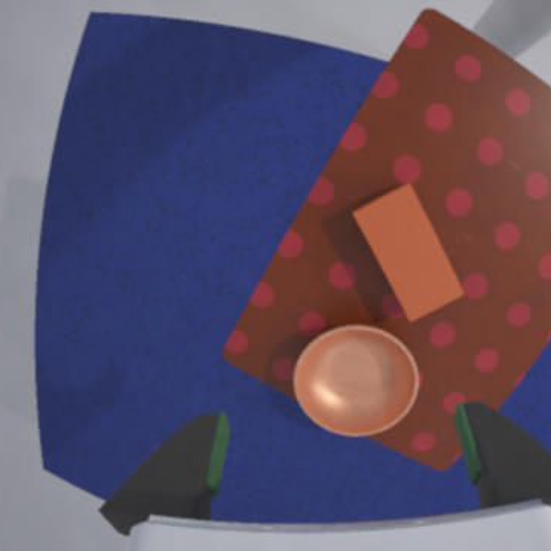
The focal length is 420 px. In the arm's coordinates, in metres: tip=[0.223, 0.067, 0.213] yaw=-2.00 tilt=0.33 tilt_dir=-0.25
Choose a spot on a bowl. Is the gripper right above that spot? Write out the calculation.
Bowl: at (355, 380)
Spot straight below the gripper: (352, 265)
Error right in the picture ≈ 0.000 m
Error up in the picture ≈ -0.110 m
Picture right, in the arm's axes = (cos(yaw), sin(yaw)) = (cos(-2.00), sin(-2.00)) = (-0.416, -0.909)
Picture up, in the arm's axes = (-sin(yaw), cos(yaw)) = (0.909, -0.416)
Move = error right · picture right + error up · picture up = 0.000 · (-0.416, -0.909) + (-0.110) · (0.909, -0.416) = (-0.100, 0.046) m
New position = tip + move = (0.223, 0.067) + (-0.100, 0.046) = (0.123, 0.113) m
Distance to move = √((-0.100)² + 0.046²) = 0.110 m
Lined up (within 0.02 m)? 0.110 ≥ 0.02, so no
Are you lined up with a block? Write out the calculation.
Block: at (409, 251)
Spot straight below the gripper: (352, 265)
Error right in the picture ≈ 0.048 m
Error up in the picture ≈ 0.016 m
Picture right, in the arm's axes = (cos(yaw), sin(yaw)) = (cos(-2.00), sin(-2.00)) = (-0.416, -0.909)
Picture up, in the arm's axes = (-sin(yaw), cos(yaw)) = (0.909, -0.416)
Move = error right · picture right + error up · picture up = 0.048 · (-0.416, -0.909) + 0.016 · (0.909, -0.416) = (-0.005, -0.050) m
New position = tip + move = (0.223, 0.067) + (-0.005, -0.050) = (0.218, 0.017) m
Distance to move = √((-0.005)² + (-0.050)²) = 0.050 m
Lined up (within 0.02 m)? 0.050 ≥ 0.02, so no
